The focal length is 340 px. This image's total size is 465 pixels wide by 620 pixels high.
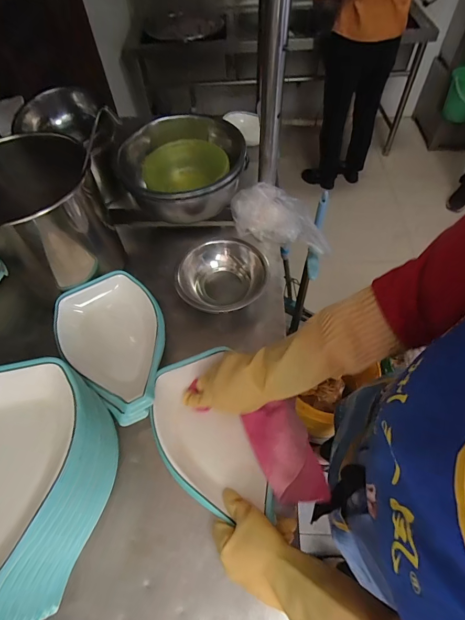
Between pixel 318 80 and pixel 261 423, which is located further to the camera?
pixel 318 80

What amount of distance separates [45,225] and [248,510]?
1.640 ft

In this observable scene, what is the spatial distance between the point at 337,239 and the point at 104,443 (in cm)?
196.7

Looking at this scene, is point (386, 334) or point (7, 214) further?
point (7, 214)

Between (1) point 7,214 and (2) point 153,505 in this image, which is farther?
(1) point 7,214

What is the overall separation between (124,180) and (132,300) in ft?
0.727

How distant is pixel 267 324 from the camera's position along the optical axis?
24.81 inches

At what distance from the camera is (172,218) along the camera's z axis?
719 millimetres

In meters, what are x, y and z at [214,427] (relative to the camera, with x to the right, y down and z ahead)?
(-0.028, 0.182, 0.530)

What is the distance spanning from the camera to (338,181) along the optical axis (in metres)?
2.324

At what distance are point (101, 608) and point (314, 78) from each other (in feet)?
8.161

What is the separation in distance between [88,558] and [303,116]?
2764 millimetres

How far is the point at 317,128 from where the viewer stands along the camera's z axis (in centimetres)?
249.6

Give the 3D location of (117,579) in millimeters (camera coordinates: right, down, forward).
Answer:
(-140, 330, 417)

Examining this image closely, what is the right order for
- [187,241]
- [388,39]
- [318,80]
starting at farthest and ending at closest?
1. [318,80]
2. [388,39]
3. [187,241]

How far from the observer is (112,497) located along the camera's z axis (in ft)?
1.565

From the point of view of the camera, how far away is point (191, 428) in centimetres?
51.5

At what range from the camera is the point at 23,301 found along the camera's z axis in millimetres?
663

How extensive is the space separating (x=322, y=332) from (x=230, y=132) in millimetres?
539

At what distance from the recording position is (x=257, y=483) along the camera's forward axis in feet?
1.616

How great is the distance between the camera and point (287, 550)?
1.199 ft

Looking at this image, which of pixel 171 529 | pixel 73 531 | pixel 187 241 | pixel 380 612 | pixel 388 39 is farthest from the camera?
pixel 388 39

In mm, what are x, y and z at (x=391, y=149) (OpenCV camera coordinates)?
(1119, -1129, 2425)
